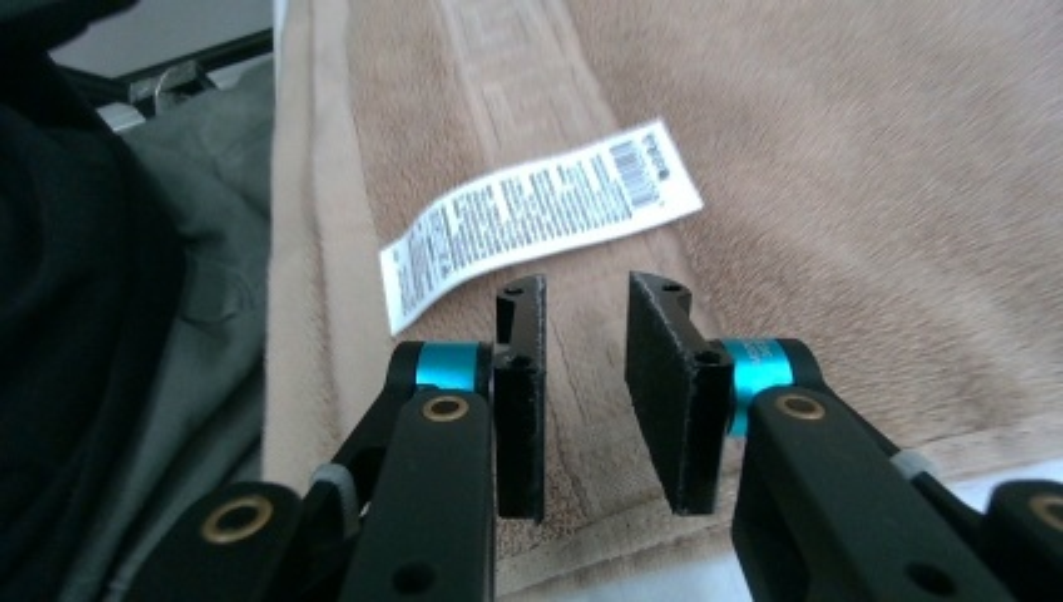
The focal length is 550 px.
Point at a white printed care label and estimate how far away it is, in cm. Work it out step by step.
Pixel: (540, 216)
Endpoints: (382, 278), (679, 157)
Apparent size = sqrt((679 - 382)**2 + (278 - 157)**2) = 321 px
Physical size ~ 10.0 cm
Depth = focal length * physical size / apparent size = 550 * 10.0 / 321 = 17.1 cm
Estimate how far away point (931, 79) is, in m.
0.17
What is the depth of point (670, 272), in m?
0.15
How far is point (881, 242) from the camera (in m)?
0.14
